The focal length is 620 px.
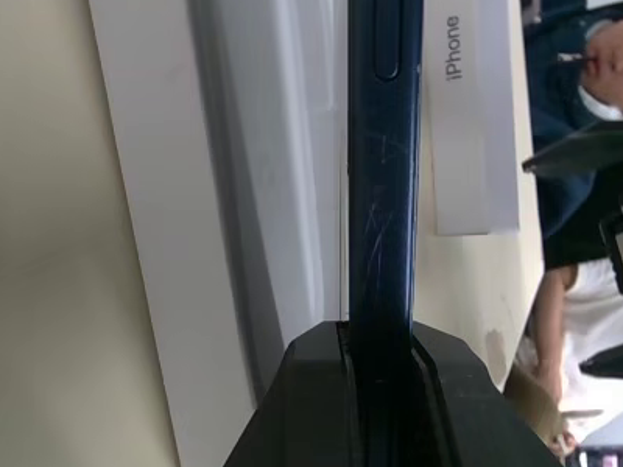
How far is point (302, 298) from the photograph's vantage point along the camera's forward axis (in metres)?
0.146

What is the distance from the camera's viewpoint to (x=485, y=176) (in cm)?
31.5

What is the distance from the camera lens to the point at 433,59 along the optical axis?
0.943 feet

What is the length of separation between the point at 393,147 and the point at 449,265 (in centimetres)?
21.9

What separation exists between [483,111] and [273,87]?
0.199 m

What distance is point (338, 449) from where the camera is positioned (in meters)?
0.063

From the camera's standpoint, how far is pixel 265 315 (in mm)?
130

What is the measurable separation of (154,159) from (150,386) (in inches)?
1.58

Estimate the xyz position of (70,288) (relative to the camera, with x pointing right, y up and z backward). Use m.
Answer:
(-0.037, -0.009, -0.094)

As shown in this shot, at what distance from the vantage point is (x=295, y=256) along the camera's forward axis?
0.144m

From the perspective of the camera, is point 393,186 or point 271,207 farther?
point 271,207

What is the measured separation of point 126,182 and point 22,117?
0.020 meters

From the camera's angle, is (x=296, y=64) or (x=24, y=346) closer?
(x=24, y=346)

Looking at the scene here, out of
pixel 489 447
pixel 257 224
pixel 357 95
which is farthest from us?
pixel 257 224

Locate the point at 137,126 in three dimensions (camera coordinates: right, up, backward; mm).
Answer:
(-29, 18, -105)

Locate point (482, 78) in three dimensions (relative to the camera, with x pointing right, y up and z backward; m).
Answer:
(0.093, 0.083, -0.335)

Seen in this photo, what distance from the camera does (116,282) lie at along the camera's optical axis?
101 mm

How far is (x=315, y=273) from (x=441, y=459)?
0.093m

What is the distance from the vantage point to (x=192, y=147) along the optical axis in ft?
0.373

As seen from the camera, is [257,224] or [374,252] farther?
[257,224]

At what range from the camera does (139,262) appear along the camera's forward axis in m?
0.105

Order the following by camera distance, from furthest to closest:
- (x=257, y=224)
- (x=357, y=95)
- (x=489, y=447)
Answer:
1. (x=257, y=224)
2. (x=357, y=95)
3. (x=489, y=447)
